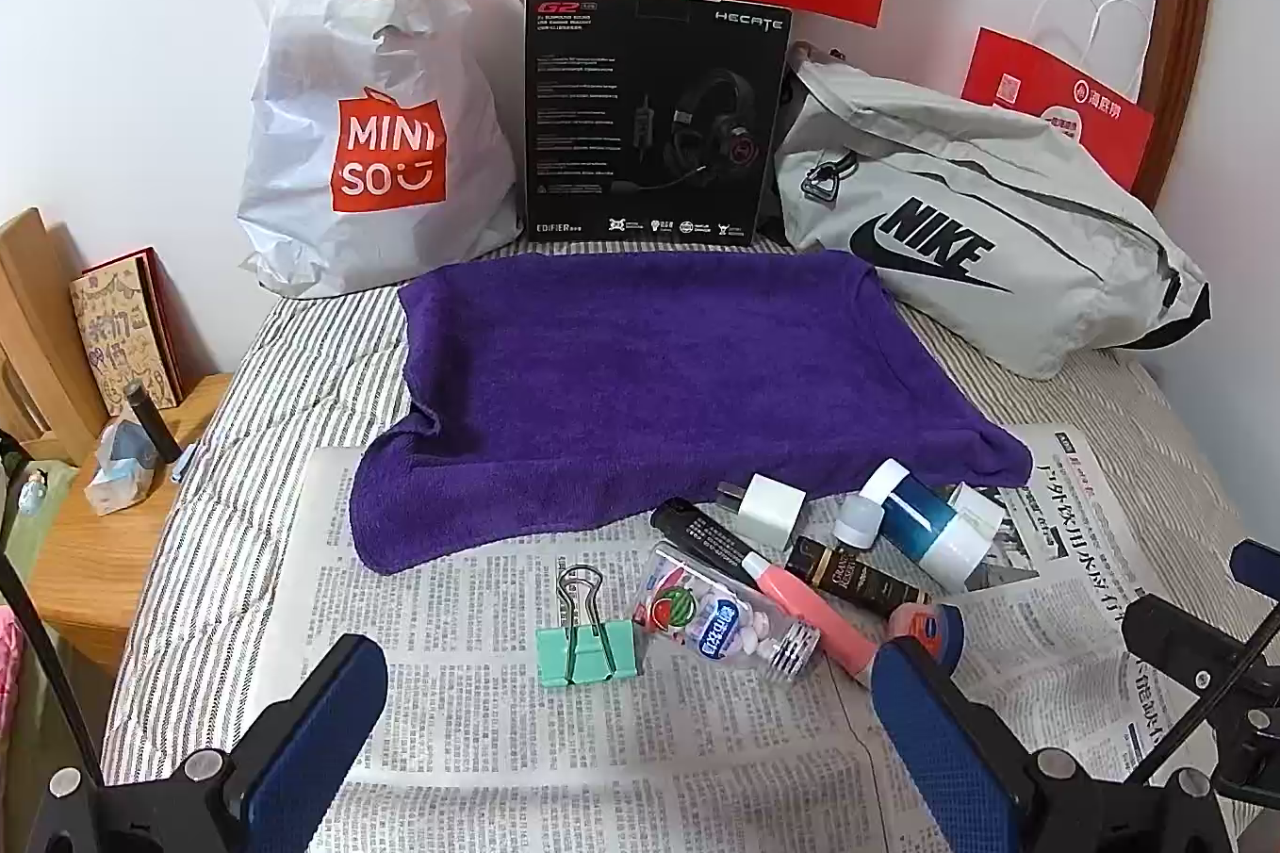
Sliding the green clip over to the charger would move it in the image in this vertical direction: up.
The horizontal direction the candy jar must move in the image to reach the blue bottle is right.
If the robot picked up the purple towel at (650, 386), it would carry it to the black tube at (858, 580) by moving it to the right in the frame.
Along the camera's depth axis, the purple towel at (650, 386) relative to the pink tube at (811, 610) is farther.
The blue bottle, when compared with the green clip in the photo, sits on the right.
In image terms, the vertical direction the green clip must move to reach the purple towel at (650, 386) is up.
